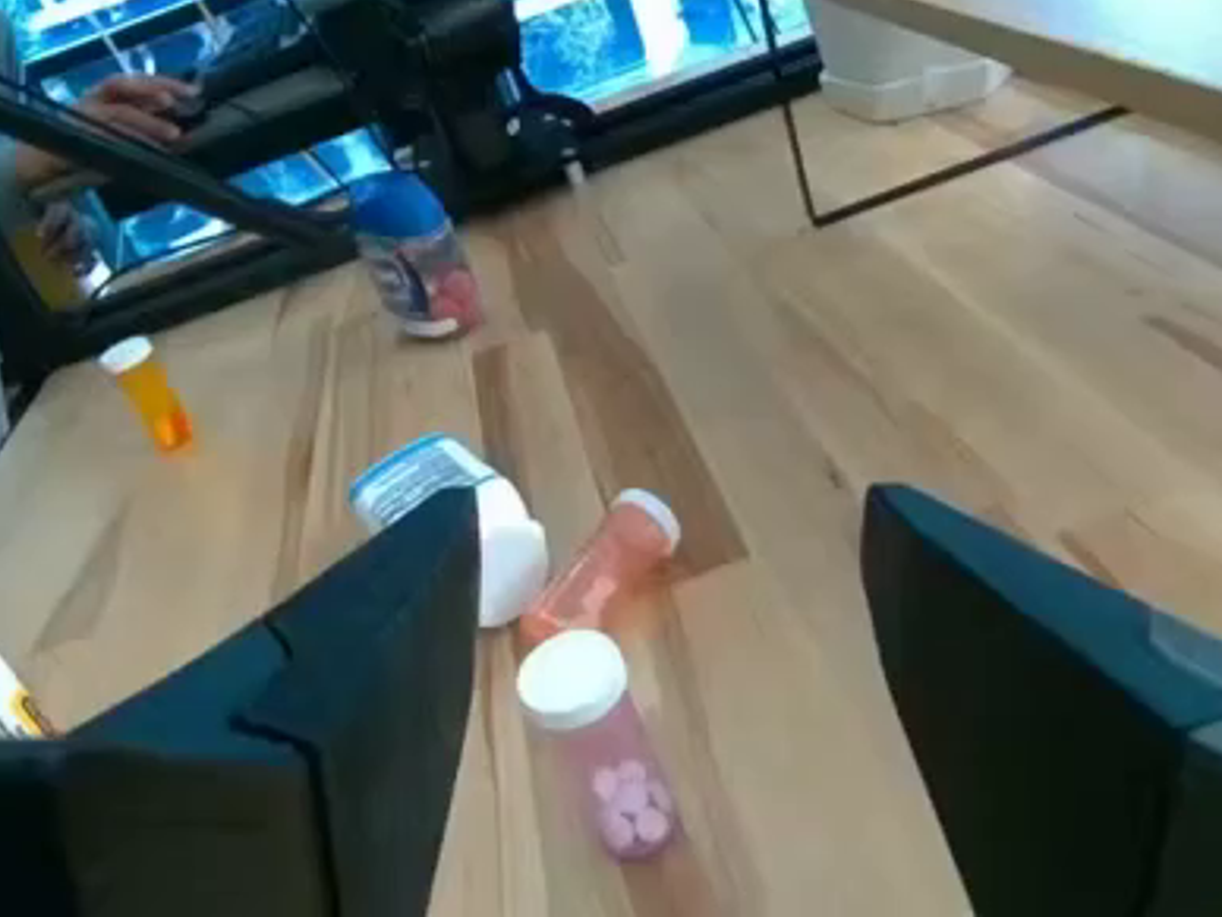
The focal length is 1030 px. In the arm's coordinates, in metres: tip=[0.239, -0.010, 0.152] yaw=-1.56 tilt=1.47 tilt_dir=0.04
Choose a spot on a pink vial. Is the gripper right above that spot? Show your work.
Pink vial: pixel (609, 767)
Going straight down, the gripper lands: below the image
Offset right in the image ≈ -0.050 m
Offset up in the image ≈ 0.097 m
Image right, in the arm's axes = (cos(yaw), sin(yaw)) = (cos(-1.56), sin(-1.56)) = (0.011, -1.000)
Image up, in the arm's axes = (-sin(yaw), cos(yaw)) = (1.000, 0.011)
Move = offset right × image right + offset up × image up = -0.050 × (0.011, -1.000) + 0.097 × (1.000, 0.011) = (0.096, 0.051) m
Target = tip + move = (0.239, -0.010) + (0.096, 0.051) = (0.335, 0.041) m
Length of the move = √(0.096² + 0.051²) = 0.109 m
Lined up (within 0.02 m)? 0.109 ≥ 0.02, so no
